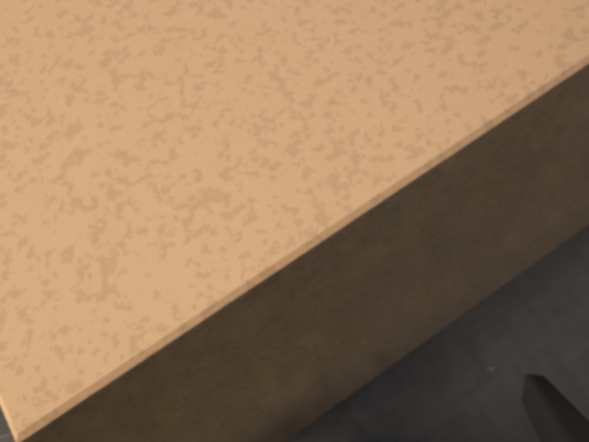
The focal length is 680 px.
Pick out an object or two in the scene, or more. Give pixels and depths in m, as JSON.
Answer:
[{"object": "box", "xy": [289, 144], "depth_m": 0.096}]

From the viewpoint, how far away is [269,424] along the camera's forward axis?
0.147 m

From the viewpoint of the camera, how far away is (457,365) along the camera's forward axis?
0.172 m

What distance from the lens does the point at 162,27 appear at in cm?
10.9

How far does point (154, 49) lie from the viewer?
10.7cm

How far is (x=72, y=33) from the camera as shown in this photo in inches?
4.39

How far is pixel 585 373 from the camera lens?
0.167 m
